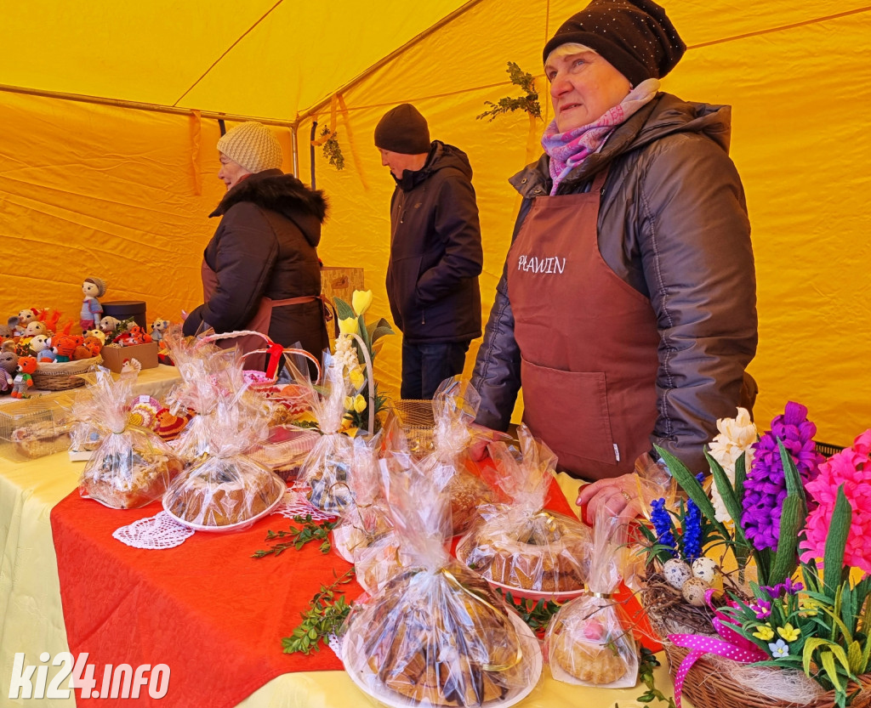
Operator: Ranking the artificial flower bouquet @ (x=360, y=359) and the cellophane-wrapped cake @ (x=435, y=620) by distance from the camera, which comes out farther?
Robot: The artificial flower bouquet.
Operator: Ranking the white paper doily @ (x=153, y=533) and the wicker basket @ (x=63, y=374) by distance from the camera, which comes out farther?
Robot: The wicker basket.
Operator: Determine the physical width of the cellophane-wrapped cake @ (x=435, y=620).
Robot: 0.24 metres.
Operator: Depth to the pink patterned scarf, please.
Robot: 2.03 metres.
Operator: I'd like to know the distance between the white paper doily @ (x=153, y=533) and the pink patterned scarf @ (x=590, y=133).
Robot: 1.22 metres.
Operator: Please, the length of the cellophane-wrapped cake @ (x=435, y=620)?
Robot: 0.37 metres.
